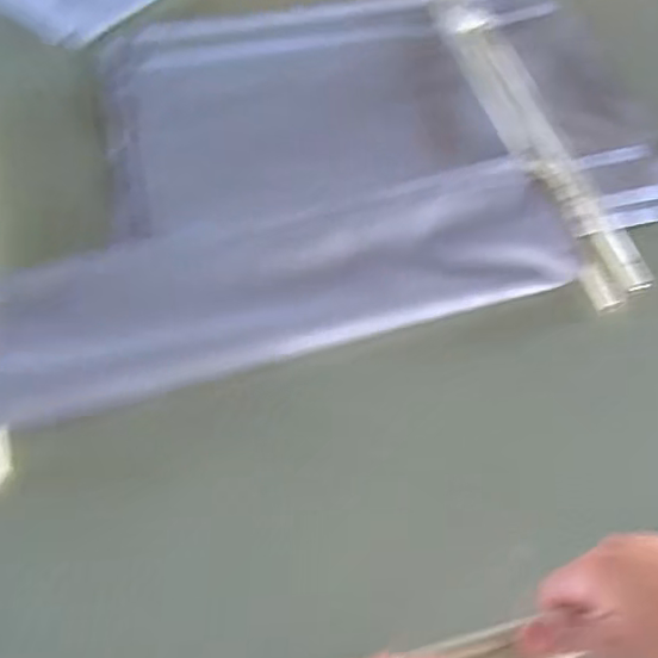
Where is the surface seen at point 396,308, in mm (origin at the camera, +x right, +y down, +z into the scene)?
(82, -23, 836)

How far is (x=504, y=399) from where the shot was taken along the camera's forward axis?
0.83m

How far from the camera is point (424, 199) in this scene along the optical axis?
873 mm

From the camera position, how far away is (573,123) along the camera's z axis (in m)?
0.97

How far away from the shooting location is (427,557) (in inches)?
32.87

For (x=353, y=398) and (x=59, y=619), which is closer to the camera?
(x=59, y=619)

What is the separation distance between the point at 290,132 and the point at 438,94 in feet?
0.66

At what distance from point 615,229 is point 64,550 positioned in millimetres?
673

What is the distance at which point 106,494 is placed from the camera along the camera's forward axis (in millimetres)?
752

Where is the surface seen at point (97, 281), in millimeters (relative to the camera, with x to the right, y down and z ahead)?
(-223, -44, 771)

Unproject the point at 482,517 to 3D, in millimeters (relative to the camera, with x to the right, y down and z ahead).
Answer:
(187, 232, 835)

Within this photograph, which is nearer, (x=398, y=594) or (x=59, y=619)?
(x=59, y=619)

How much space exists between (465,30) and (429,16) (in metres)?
0.07

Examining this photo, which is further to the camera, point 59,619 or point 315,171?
point 315,171

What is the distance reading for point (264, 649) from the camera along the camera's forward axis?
31.00 inches

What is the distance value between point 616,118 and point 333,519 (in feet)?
2.23

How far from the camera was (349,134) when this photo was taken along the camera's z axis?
0.94m

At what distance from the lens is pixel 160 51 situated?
1.03m

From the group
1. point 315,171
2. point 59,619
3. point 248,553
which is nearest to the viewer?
point 59,619

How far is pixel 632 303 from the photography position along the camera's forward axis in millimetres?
781

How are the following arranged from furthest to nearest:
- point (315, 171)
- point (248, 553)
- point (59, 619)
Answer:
point (315, 171) → point (248, 553) → point (59, 619)

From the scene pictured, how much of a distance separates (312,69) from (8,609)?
28.79 inches

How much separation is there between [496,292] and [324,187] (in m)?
0.25
